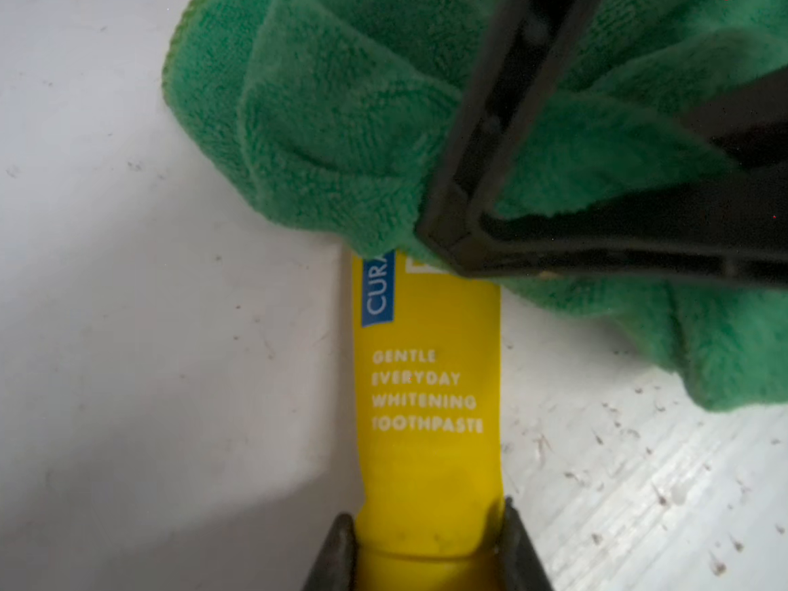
- lateral and vertical TCP move to the yellow toothpaste tube seen at <429, 394>: right 0.1 in, then up 1.1 in
- the yellow toothpaste tube seen at <429, 394> distance from viewpoint: 3.6 in
